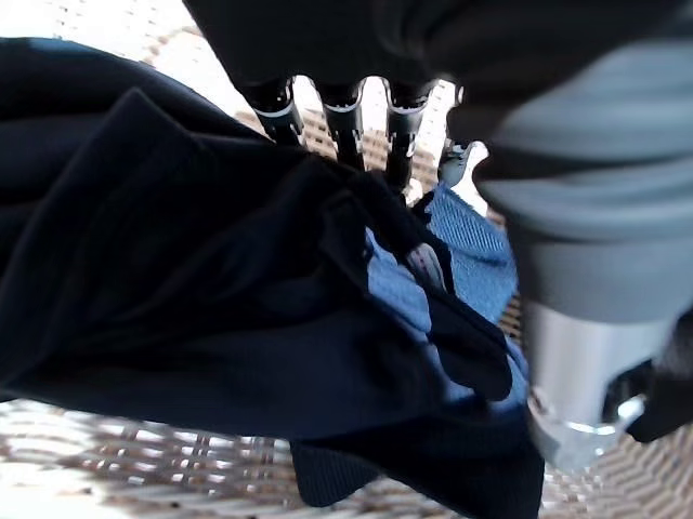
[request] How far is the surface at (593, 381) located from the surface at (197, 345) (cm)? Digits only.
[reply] 11.7
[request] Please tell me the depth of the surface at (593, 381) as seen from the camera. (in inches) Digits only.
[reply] 3.0
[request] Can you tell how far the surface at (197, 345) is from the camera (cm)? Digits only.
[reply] 12.0
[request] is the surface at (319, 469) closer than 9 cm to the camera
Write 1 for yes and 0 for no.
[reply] 0
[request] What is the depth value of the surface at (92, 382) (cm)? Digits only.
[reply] 11.5
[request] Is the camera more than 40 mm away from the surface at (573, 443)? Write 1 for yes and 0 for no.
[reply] 1
